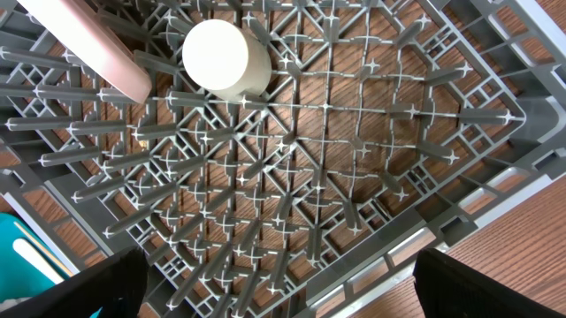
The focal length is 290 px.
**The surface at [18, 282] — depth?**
The depth of the surface at [18, 282] is 0.447 m.

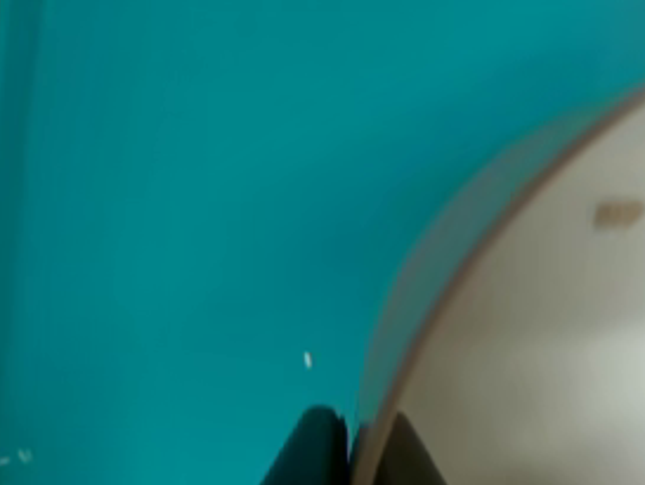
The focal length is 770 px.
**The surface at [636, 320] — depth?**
The depth of the surface at [636, 320] is 0.119 m.

